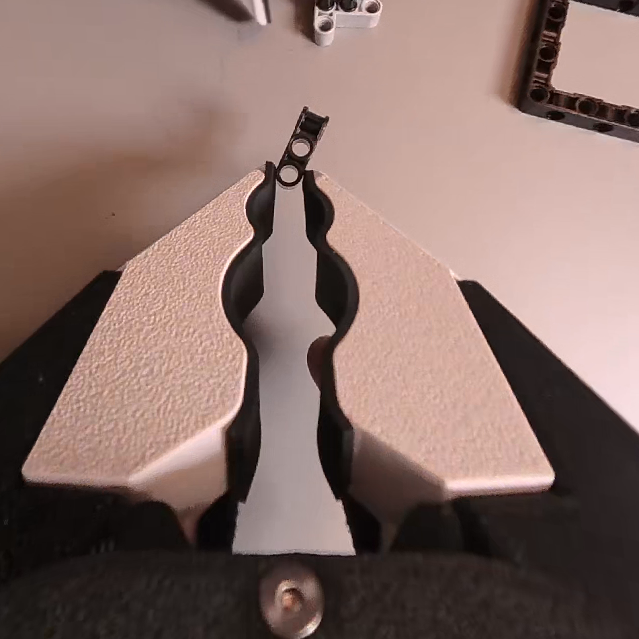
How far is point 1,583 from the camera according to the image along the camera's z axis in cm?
5.9

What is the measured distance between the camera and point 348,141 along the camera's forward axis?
17.7 centimetres

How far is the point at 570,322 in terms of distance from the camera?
6.99 inches

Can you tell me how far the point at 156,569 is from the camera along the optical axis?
56mm

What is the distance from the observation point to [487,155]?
0.179 meters

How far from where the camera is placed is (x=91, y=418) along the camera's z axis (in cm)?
7.2

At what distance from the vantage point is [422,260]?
0.328 ft
